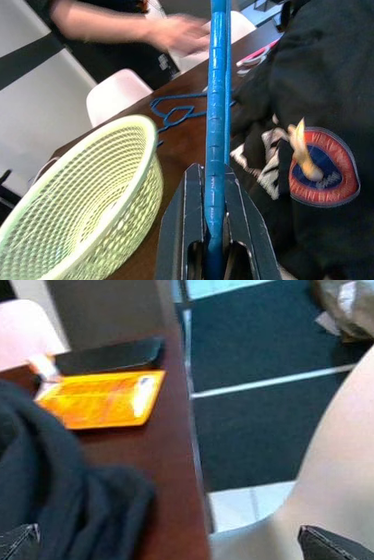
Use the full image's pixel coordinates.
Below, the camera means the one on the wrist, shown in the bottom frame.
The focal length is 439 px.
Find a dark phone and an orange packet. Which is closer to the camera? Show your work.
Dark phone: pixel (112, 355), depth ≈ 58.0 cm
Orange packet: pixel (100, 398), depth ≈ 49.3 cm
Depths: 49.3 < 58.0
Closer: orange packet
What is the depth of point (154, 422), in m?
0.431
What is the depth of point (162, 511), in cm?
32.2
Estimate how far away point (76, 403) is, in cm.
49.9
